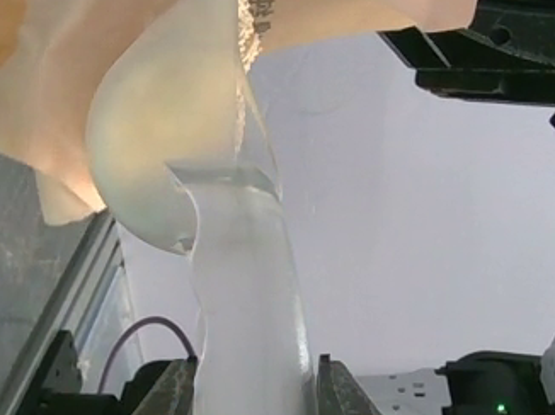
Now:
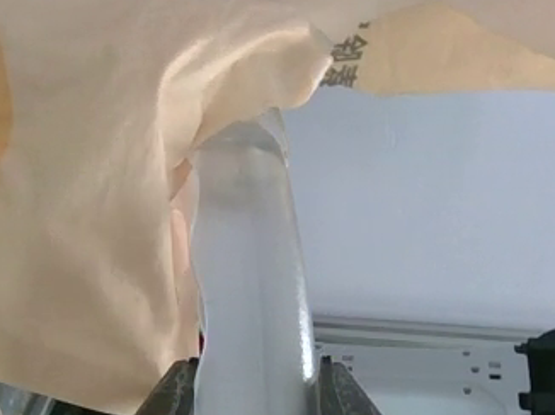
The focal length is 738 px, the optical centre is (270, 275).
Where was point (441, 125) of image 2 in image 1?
[353, 195]
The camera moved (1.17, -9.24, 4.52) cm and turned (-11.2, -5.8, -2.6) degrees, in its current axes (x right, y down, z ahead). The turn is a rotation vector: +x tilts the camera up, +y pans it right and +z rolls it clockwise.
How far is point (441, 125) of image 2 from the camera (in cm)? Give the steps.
Match in image 1: (353, 195)
Lens distortion: small
With the camera's turn undone = (353, 195) rotated by (11.2, 5.8, 2.6) degrees = (442, 47)
Shift in y = 47 - 125 = -78 px
Pixels from centre = 47 - 275 = -228 px
Depth = (focal length × move down - pixels from centre × move ahead) / shift = (738 × (-9.24) - (-228) × 4.52) / (-78) = (-6819.12 - (-1030.56)) / (-78) = -5788.56 / (-78) = 74.2 cm
